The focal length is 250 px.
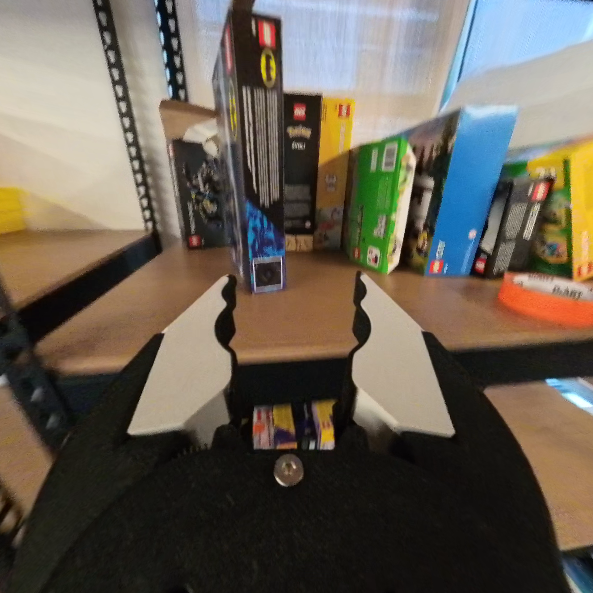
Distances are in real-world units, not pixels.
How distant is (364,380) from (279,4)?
851 mm

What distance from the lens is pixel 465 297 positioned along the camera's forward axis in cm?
32.2

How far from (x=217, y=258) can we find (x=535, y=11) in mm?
1039

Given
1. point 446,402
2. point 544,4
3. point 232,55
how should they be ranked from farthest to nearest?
point 544,4
point 232,55
point 446,402

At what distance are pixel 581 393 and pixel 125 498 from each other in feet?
4.656

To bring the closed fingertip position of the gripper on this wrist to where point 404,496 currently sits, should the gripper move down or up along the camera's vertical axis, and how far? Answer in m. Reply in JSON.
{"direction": "down", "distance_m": 0.052}

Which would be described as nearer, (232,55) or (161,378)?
(161,378)

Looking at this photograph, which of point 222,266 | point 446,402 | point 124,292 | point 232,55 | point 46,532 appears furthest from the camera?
point 222,266

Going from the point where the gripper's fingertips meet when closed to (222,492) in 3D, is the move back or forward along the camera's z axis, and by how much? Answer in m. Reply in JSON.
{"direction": "back", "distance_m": 0.106}

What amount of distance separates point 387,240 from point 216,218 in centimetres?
34.0

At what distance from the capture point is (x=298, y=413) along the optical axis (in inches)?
23.65

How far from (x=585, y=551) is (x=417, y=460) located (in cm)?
87.3

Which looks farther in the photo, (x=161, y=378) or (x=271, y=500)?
(x=161, y=378)

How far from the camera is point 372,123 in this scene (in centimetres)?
71.0

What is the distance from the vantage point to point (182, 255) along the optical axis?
472mm

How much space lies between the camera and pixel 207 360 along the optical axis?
0.261 feet

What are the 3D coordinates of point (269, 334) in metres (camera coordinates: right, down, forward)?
(-0.026, 0.036, 0.238)

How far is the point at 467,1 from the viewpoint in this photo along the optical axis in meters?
0.613

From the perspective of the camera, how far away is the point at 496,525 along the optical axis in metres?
0.046

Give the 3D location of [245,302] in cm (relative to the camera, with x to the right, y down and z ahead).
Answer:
(-6.1, 0.8, 29.7)

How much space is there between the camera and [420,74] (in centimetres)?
67.2

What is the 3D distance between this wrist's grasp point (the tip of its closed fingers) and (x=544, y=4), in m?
1.098

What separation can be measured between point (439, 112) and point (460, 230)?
48.3cm

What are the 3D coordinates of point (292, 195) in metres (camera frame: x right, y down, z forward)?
(-0.008, -0.191, 0.472)

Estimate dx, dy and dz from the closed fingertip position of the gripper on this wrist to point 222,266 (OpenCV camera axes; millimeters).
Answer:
(-124, -36, 268)

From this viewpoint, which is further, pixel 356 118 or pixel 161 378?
pixel 356 118

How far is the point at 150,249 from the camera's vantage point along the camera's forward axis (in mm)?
669
